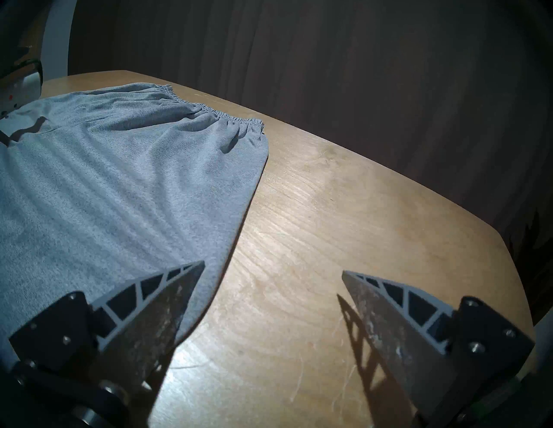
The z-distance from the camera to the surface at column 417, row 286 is 6 in.
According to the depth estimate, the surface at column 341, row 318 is 5 in from the camera.
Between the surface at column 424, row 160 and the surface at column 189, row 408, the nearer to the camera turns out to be the surface at column 189, row 408.
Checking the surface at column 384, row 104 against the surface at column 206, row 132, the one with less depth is the surface at column 206, row 132.
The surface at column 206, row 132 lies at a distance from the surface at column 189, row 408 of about 11 in.
